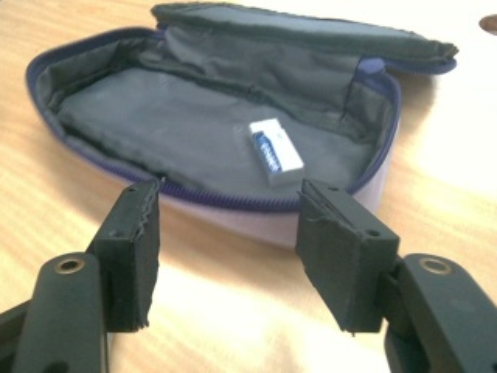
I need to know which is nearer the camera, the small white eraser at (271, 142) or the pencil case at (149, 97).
small white eraser

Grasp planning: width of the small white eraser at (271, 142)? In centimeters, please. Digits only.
1.8

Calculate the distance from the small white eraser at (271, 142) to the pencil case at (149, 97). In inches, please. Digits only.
4.1

